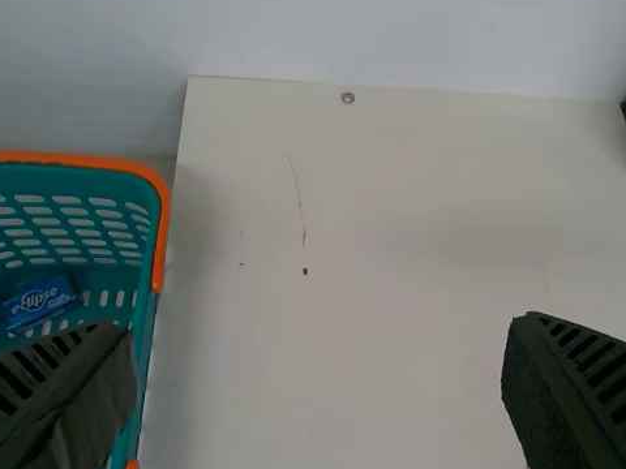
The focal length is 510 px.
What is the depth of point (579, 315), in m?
0.492
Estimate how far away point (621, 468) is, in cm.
7.2
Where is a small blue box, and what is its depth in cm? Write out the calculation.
Position in the image: (41, 300)
Endpoints: (2, 318), (73, 286)
Span in pixels = sqrt((73 - 2)^2 + (318 - 286)^2) = 78 px
Actual span ≈ 8.0 cm
Depth = focal length * actual span / span in pixels = 510 * 8.0 / 78 = 52.3 cm
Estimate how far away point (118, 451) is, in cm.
33.9
